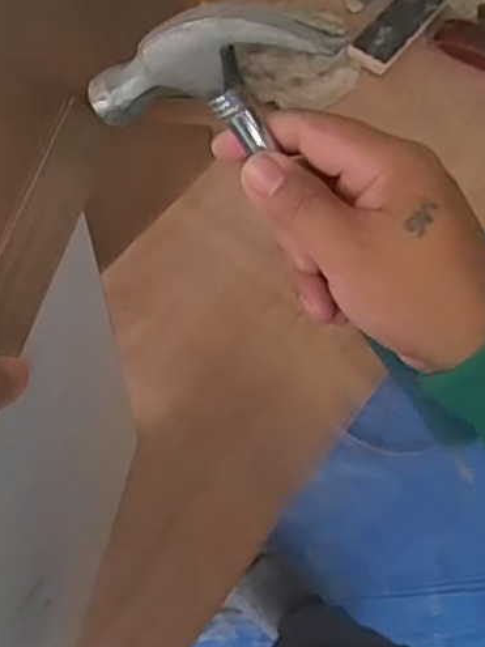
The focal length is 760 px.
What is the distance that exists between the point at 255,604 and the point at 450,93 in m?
0.853

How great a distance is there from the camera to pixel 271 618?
4.208 feet

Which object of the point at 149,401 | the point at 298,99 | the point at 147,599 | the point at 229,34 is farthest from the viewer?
the point at 298,99

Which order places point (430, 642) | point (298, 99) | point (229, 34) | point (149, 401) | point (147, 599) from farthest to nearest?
1. point (430, 642)
2. point (298, 99)
3. point (149, 401)
4. point (147, 599)
5. point (229, 34)

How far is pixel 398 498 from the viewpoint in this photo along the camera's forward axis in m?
1.345

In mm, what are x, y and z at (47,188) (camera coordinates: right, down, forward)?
(-100, -69, 378)

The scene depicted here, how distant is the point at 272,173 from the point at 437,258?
0.244 ft

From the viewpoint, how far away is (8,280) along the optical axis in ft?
1.171

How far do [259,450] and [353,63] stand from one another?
0.533m

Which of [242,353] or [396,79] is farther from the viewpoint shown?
[396,79]

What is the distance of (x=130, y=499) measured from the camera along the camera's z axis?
2.571 feet

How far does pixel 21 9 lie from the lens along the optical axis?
0.632 m

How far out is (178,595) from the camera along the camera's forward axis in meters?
0.755

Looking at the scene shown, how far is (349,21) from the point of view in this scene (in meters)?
1.048

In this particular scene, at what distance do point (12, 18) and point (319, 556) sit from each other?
103.2cm

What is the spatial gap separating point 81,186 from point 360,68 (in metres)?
0.710

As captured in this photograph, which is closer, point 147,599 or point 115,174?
point 147,599

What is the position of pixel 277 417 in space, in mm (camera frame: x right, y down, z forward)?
(36, 99, 817)

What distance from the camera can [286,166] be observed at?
0.312m

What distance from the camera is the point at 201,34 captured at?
288 mm

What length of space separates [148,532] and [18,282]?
475 mm

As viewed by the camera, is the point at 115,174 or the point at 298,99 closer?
the point at 115,174

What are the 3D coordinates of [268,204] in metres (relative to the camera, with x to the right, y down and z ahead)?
(0.010, -0.049, 0.315)
